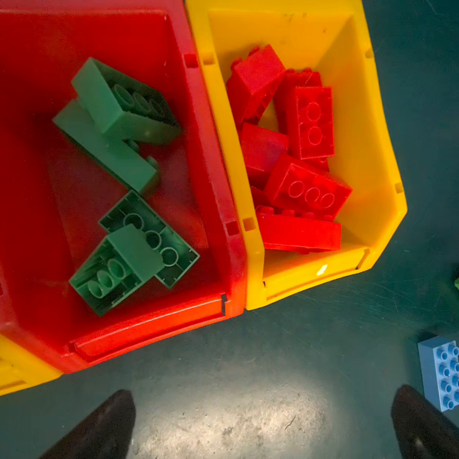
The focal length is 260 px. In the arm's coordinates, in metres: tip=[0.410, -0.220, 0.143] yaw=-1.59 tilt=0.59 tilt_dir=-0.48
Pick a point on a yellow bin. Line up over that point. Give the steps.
Yellow bin: at (379, 167)
Spot straight below the gripper: (222, 326)
Error right in the image ≈ 0.102 m
Error up in the image ≈ 0.103 m
Image right, in the arm's axes = (cos(yaw), sin(yaw)) = (cos(-1.59), sin(-1.59)) = (-0.019, -1.000)
Image up, in the arm's axes = (-sin(yaw), cos(yaw)) = (1.000, -0.019)
Move = error right × image right + error up × image up = 0.102 × (-0.019, -1.000) + 0.103 × (1.000, -0.019) = (0.101, -0.104) m
Target = tip + move = (0.410, -0.220) + (0.101, -0.104) = (0.511, -0.324) m
Length of the move = √(0.101² + (-0.104)²) = 0.145 m
Lined up already (within 0.02 m)? 0.145 ≥ 0.02, so no
